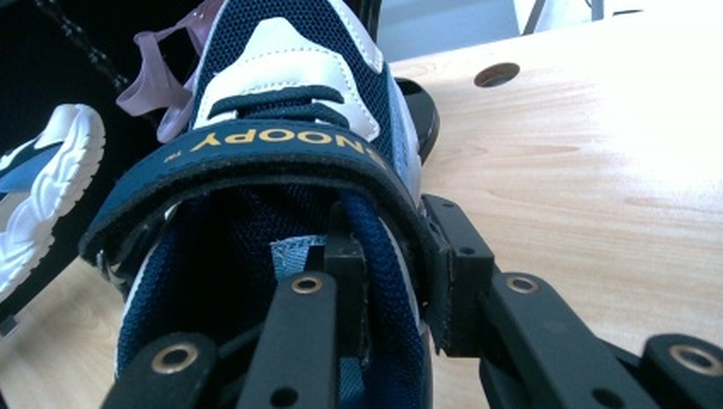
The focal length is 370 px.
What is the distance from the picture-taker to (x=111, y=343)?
0.377 m

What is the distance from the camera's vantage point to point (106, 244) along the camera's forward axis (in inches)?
2.89

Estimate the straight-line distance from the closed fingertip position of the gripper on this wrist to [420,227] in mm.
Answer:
25

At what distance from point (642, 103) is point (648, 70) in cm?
4.6

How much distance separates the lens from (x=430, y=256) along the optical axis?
0.286 ft

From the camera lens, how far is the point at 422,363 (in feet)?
0.278

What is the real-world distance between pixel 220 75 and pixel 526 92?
1.116 ft

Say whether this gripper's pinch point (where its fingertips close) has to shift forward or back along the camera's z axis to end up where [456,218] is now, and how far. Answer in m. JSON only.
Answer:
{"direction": "back", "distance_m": 0.018}

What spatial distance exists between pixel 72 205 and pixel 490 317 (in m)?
0.441

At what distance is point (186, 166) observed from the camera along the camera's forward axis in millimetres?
69

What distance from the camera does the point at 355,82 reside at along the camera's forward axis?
118mm

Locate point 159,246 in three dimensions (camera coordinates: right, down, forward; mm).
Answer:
(-44, 9, 81)

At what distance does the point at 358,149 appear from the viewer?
80 mm

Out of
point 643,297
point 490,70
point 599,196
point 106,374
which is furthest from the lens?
point 490,70

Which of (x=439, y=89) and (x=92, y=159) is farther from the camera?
(x=439, y=89)

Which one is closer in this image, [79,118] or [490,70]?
[79,118]

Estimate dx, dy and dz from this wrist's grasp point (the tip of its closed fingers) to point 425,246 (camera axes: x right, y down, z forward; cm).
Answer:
(0.7, 0.4, -2.4)

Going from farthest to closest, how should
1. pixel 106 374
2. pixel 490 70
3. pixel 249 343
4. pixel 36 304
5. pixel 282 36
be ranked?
pixel 36 304, pixel 490 70, pixel 106 374, pixel 282 36, pixel 249 343

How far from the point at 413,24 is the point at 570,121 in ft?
5.389

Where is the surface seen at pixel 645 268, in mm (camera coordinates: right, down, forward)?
(161, 36, 207)

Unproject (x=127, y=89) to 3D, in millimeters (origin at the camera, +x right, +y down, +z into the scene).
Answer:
(-234, -115, 368)

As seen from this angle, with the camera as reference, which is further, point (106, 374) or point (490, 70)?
point (490, 70)

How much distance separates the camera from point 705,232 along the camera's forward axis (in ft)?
0.680

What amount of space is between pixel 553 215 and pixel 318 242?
0.207m

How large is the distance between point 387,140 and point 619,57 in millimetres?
348

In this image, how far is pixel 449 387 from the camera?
0.209m

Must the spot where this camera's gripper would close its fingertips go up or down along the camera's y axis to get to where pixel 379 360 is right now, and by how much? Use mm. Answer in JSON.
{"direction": "down", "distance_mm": 30}
